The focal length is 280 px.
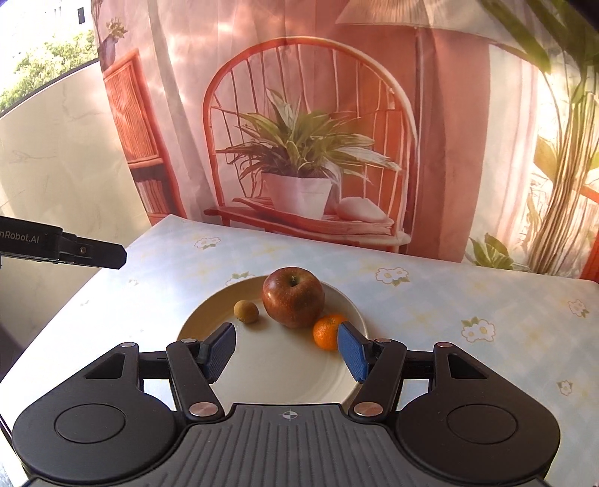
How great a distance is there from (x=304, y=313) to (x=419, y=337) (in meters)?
0.12

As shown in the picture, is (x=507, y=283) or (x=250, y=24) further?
(x=250, y=24)

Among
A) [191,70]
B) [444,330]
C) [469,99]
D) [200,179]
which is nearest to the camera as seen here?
[444,330]

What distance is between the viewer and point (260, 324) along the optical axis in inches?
11.83

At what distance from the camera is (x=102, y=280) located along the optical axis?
16.61 inches

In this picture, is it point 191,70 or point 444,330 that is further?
point 191,70

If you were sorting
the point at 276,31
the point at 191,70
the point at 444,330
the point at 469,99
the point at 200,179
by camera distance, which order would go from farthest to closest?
1. the point at 200,179
2. the point at 191,70
3. the point at 276,31
4. the point at 469,99
5. the point at 444,330

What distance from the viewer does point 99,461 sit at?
0.03 metres

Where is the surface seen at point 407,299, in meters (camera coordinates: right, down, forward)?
(0.143, 0.044, 0.308)

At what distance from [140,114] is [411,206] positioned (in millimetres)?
631

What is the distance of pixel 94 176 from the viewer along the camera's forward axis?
78.0cm

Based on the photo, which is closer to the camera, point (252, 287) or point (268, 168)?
point (252, 287)

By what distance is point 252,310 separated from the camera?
0.30 metres

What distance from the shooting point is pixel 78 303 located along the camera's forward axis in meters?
0.38

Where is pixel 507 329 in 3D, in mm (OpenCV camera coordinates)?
(252, 76, 239)

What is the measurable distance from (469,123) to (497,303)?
260 millimetres

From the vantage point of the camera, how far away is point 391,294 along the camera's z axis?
31.8 cm

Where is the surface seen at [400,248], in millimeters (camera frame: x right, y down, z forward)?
(212, -26, 489)

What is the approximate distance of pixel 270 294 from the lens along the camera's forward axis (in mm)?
273

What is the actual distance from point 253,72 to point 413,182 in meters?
0.33

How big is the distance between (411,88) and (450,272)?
0.27 metres

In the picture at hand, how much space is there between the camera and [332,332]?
252 mm

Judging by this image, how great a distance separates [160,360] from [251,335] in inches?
8.32
